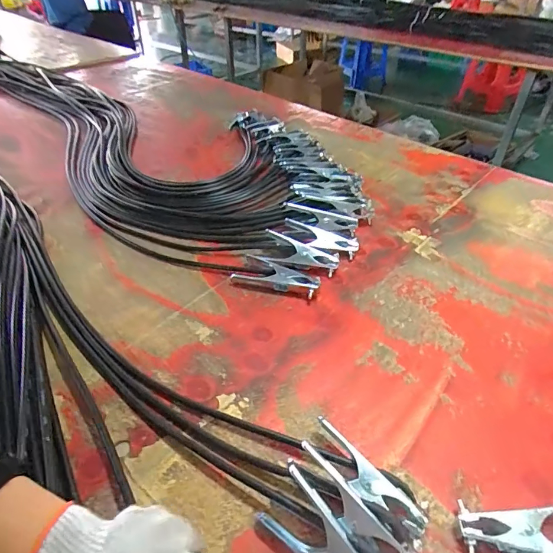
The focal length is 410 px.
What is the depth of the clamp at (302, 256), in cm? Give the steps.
Edge pixels: (268, 234), (339, 261)
True size ≈ 12.8 cm
Size in the image = √((339 − 268)² + (261 − 234)²) = 76 px
Distance = focal length × true size ÷ size in the image = 410 × 12.8 ÷ 76 = 69.1 cm
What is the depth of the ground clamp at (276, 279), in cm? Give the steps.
Edge pixels: (232, 273), (316, 292)
True size ≈ 13.7 cm
Size in the image = √((316 − 232)² + (292 − 273)²) = 86 px
Distance = focal length × true size ÷ size in the image = 410 × 13.7 ÷ 86 = 65.3 cm
